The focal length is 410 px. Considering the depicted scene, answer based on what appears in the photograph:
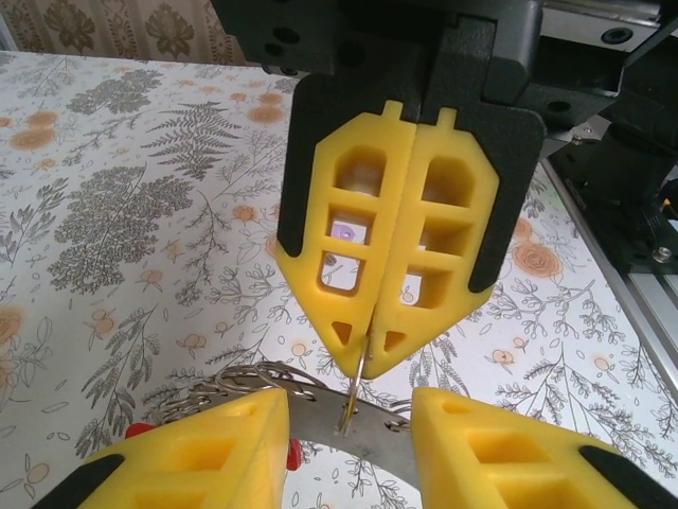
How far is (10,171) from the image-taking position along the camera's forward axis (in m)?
0.379

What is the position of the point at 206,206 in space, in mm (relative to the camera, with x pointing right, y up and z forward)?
(-120, 43, 361)

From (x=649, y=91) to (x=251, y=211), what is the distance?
12.88 inches

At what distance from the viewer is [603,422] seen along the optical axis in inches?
9.69

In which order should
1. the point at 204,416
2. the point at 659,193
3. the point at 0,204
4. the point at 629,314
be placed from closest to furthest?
the point at 204,416
the point at 629,314
the point at 0,204
the point at 659,193

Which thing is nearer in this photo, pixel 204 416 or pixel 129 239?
pixel 204 416

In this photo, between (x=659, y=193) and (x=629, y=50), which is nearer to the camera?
(x=629, y=50)

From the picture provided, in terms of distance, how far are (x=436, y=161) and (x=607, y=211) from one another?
1.206 feet

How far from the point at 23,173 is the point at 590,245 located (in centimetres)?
51.7

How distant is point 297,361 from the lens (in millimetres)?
263

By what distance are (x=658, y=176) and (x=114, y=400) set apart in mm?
452

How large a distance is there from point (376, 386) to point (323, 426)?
0.145m

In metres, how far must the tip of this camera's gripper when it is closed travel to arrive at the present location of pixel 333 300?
0.024

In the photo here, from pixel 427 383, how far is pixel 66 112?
18.87 inches

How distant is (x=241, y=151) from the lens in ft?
1.396

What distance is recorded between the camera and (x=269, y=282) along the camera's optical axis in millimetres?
306

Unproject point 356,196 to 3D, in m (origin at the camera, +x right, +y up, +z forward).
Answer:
(0.003, 0.013, 0.089)

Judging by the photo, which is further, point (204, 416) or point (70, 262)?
point (70, 262)

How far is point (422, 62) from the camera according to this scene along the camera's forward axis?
3.32 inches

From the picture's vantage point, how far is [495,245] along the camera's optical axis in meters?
0.090

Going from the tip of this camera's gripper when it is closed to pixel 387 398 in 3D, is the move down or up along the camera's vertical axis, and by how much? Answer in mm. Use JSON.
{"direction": "down", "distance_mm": 52}

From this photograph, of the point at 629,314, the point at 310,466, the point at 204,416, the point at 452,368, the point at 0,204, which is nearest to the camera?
the point at 204,416

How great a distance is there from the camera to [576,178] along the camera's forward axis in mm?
413

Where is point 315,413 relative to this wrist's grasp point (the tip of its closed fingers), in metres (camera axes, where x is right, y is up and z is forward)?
(-0.009, -0.009, 0.018)

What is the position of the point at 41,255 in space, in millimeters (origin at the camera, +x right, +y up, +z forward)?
(-229, 0, 311)

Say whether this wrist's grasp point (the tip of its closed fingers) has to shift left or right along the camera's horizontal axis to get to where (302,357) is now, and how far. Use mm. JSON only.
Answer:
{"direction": "left", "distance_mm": 27}

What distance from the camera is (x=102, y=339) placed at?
0.865 ft
